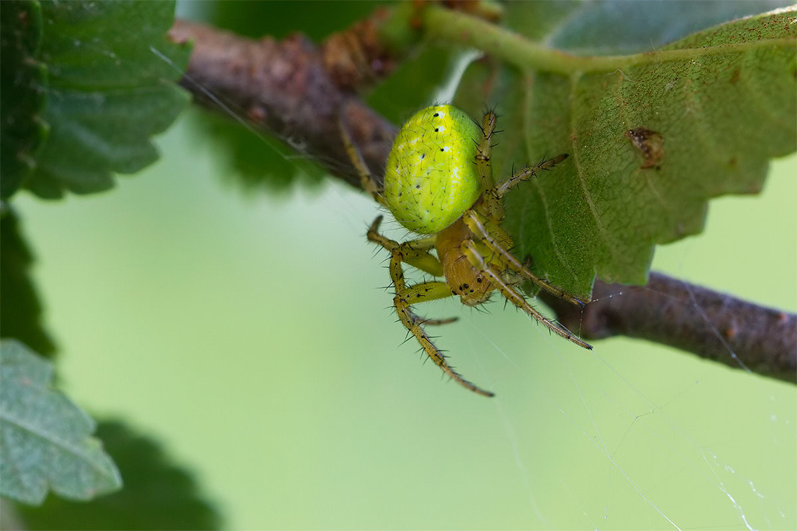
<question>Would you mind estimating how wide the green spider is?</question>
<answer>about 0.007 m</answer>
